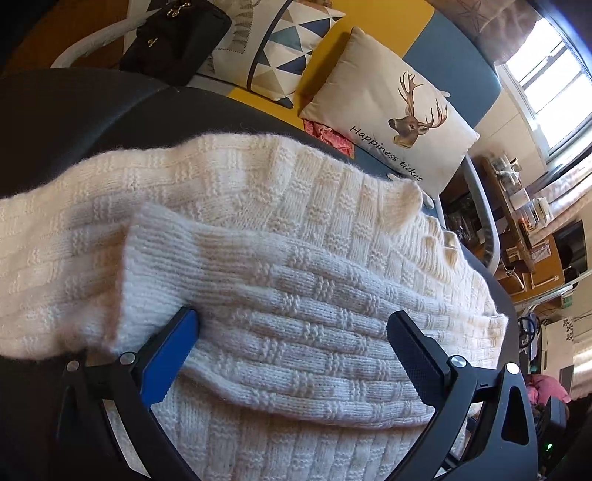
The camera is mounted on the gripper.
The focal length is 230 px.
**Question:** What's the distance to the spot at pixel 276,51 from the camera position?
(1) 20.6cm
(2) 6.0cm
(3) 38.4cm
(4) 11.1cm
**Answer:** (3) 38.4cm

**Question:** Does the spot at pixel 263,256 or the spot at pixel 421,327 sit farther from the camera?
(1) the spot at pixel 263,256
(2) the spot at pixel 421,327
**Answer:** (2) the spot at pixel 421,327

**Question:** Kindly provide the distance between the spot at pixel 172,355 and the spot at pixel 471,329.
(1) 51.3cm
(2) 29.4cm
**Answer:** (2) 29.4cm

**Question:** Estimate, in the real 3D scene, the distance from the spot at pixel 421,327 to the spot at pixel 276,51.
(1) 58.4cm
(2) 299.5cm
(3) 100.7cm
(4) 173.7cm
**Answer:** (1) 58.4cm

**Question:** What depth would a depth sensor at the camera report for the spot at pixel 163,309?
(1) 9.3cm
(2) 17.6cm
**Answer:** (1) 9.3cm

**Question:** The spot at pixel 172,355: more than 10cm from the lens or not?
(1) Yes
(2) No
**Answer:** (2) No

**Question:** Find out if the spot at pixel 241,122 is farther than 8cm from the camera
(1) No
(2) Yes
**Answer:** (2) Yes

